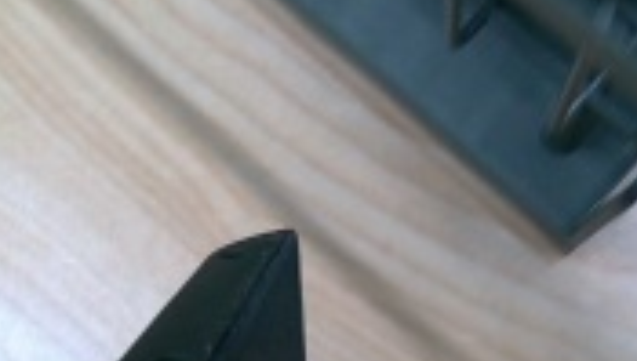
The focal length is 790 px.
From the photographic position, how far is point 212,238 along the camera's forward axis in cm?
21.0

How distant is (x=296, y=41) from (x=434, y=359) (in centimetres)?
9.2

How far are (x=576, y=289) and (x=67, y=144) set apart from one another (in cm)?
13.8

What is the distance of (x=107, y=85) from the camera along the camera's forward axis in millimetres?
225

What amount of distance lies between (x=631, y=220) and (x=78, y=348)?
5.69 inches

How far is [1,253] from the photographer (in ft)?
0.714

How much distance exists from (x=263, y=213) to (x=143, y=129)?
39mm

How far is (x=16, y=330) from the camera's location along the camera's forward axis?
0.212 m

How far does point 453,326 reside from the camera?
7.70 inches

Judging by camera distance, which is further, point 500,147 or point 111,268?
point 111,268

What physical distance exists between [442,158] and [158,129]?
75 millimetres

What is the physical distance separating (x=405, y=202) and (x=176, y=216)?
0.059 m

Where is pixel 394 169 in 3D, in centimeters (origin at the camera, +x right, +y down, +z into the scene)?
(2.1, -0.3, 20.8)

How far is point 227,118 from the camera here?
21.8 cm

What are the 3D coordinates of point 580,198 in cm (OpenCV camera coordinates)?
(6.4, 0.4, 18.6)

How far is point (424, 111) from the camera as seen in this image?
0.198 meters

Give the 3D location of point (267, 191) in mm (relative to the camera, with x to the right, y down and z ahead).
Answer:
(-12, 3, 211)

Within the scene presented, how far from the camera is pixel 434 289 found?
0.651 ft

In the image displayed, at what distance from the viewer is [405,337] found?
0.197 meters
